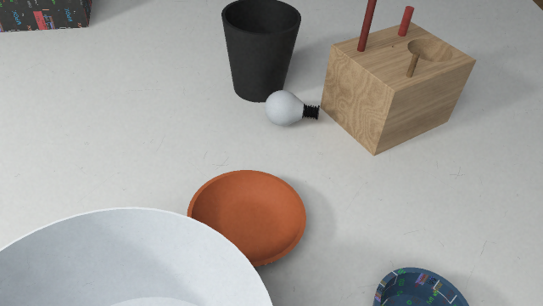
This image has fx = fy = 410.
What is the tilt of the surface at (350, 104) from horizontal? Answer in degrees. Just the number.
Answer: 90
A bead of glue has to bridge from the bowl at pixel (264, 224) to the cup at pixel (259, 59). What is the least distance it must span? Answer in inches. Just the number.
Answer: 4.0
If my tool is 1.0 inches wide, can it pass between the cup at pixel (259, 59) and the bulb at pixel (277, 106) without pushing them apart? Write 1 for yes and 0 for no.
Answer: 0
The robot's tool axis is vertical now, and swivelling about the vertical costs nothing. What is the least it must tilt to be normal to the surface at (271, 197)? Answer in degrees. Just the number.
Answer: 41
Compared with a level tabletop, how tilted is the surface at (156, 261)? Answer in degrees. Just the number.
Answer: 88
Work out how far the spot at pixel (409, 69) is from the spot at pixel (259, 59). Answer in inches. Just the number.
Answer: 4.9
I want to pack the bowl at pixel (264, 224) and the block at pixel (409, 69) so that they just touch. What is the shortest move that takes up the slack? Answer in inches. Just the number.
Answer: 3.6
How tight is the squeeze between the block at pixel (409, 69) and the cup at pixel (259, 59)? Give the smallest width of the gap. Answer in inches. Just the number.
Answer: 1.3
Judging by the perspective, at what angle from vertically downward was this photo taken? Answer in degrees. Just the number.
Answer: 46
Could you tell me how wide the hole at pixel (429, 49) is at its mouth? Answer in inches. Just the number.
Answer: 1.5
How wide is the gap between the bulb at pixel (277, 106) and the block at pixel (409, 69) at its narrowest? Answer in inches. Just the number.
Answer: 0.6
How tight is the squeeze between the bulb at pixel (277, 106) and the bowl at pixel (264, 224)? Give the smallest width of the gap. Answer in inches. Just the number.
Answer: 2.6
